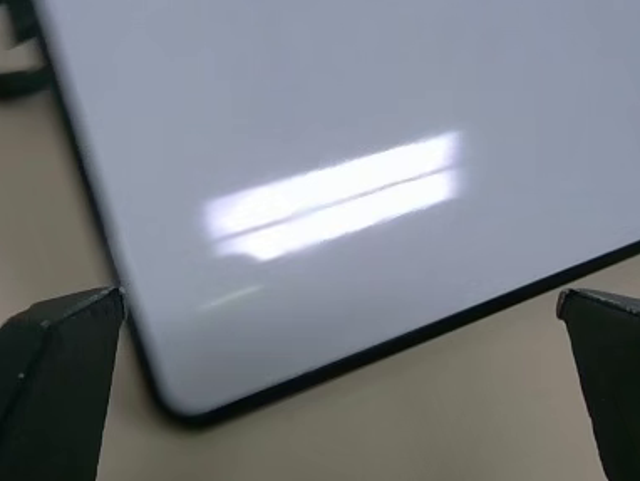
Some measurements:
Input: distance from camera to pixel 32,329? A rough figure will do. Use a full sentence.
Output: The depth of pixel 32,329 is 7 centimetres.
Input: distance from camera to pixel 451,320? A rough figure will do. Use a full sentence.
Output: The depth of pixel 451,320 is 19 centimetres.
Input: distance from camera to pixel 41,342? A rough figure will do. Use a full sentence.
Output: The depth of pixel 41,342 is 7 centimetres.
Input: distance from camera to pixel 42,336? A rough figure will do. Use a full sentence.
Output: The depth of pixel 42,336 is 7 centimetres.
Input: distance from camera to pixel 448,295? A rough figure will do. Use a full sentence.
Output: The depth of pixel 448,295 is 19 centimetres.
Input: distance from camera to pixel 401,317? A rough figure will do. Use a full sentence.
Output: The depth of pixel 401,317 is 18 centimetres.
